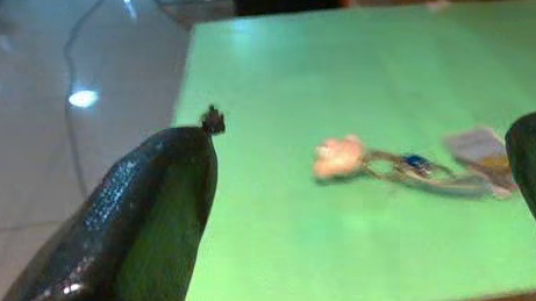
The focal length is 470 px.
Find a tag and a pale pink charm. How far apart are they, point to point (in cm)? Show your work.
Tag: at (479, 149), depth ≈ 38.7 cm
Pale pink charm: at (340, 157), depth ≈ 37.6 cm
Difference in the image plane ≈ 11.5 cm
Depth difference = 38.7 - 37.6 = 1.1 cm
Straight-line distance = √(difference in the image plane² + depth difference²) = √(11.5² + 1.1²) = 11.6 cm
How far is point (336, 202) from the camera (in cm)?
34.8
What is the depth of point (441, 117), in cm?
42.7
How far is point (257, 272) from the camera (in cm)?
30.4
